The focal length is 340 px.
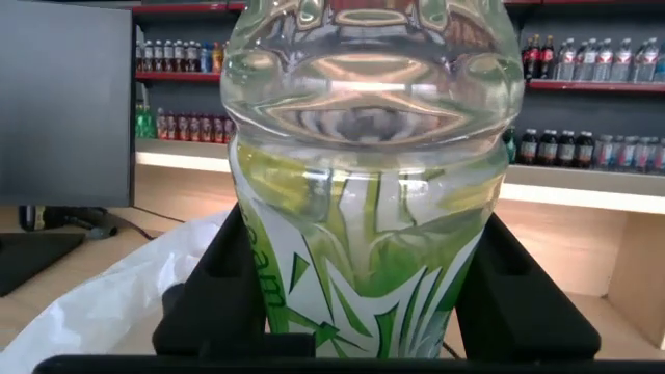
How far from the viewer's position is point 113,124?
19.47 inches

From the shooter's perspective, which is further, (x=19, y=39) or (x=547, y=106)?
(x=547, y=106)

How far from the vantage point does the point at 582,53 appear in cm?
159.5

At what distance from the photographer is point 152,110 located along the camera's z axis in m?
1.992

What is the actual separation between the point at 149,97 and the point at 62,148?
1761 mm

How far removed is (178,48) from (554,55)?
1.931m

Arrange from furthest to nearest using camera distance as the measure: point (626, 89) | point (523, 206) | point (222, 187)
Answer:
point (626, 89) > point (222, 187) > point (523, 206)

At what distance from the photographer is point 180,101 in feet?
6.618

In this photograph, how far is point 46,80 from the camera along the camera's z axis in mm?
495

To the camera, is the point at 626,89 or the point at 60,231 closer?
the point at 60,231

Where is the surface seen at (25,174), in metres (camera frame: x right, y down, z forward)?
(-0.447, -0.018, 0.490)

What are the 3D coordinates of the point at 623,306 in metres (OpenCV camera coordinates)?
(0.377, 0.157, 0.437)

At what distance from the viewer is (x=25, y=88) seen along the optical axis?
495 mm

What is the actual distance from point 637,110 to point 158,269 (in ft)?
7.150

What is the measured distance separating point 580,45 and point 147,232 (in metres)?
1.966

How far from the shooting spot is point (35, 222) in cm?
61.8

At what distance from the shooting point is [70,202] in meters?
0.489

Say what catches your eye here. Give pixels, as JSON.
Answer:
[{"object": "bottle", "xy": [363, 208]}]
